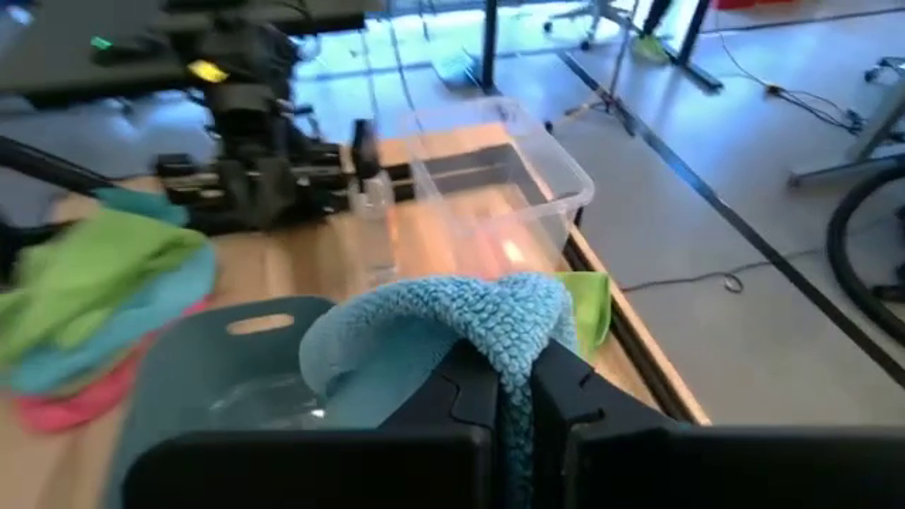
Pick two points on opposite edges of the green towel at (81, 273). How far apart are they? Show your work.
Physical size ≈ 10.7 cm
Edge pixels: (54, 239), (111, 311)
Size in the image = √((111 − 54)² + (311 − 239)²) = 92 px
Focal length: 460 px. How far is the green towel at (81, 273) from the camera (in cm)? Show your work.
Distance from the camera = focal length × physical size / size in the image = 460 × 10.7 / 92 = 53.5 cm
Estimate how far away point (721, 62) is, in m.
3.126
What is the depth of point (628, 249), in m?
1.900
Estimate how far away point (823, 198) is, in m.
2.149
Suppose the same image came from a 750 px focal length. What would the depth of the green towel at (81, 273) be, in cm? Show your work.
Distance from the camera = focal length × physical size / size in the image = 750 × 10.7 / 92 = 87.2 cm
